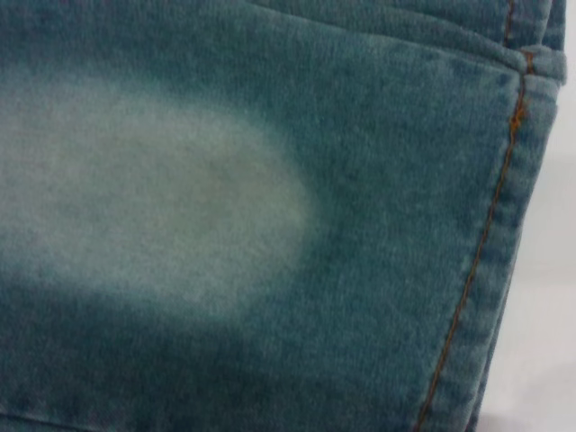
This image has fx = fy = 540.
Point x=194, y=382 is how far from the camera? I need it in centimetres. Leave out the unit.
Answer: 20.4
Give the depth of point x=80, y=167 relative to the camera. I need it in centimetres. Leave out the unit.
Answer: 23.2
How far into the scene is point x=121, y=342, counting from the camera? I need it in centimetres. Leave out the unit.
Answer: 21.0
what depth is point x=308, y=284 at
I need it in centimetres. Leave out the unit.
Answer: 21.4
How far is point x=333, y=14 from where the picture was taken? I need it in centimetres. Leave out the unit.
Answer: 23.3
What's the distance from my viewpoint to point x=483, y=129? I need it in centimetres. Leave out the unit.
Answer: 21.4
What's the distance to point x=386, y=192 from the camera position? I need it in centimetres. Leave out the unit.
Answer: 21.9
